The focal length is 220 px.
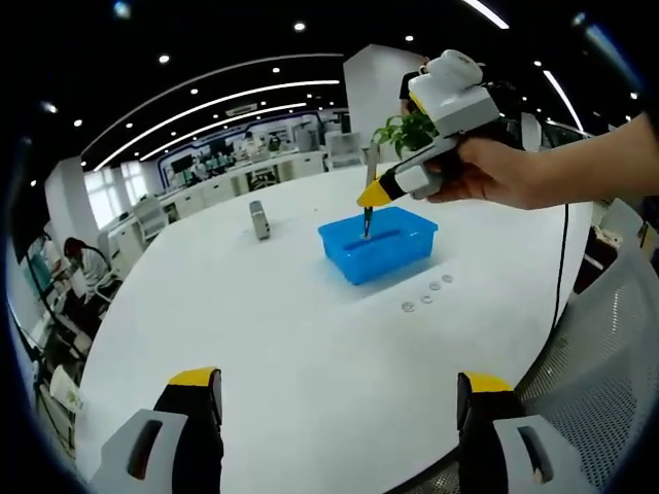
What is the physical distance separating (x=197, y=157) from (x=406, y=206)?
572.4cm

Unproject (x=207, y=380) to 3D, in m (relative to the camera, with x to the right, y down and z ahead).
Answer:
(-0.063, 0.053, 0.078)

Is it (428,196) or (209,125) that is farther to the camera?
(209,125)

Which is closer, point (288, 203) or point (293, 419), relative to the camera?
point (293, 419)

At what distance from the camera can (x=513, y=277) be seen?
0.276 m

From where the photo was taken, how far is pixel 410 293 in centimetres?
28.5

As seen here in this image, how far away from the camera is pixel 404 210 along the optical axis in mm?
392

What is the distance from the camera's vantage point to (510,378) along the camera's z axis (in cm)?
15.5

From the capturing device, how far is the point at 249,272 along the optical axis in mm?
378

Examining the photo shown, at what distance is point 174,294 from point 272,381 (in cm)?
31.3

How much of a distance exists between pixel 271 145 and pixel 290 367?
5744 mm

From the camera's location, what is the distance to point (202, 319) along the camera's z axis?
11.21 inches

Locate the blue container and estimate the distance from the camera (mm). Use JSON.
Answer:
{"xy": [377, 248], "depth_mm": 291}

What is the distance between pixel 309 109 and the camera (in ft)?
15.035

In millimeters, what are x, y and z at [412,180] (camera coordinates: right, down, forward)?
(64, -79, 181)

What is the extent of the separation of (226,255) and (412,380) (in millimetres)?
449

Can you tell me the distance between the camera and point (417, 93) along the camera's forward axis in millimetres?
135

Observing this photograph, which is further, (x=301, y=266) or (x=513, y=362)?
(x=301, y=266)
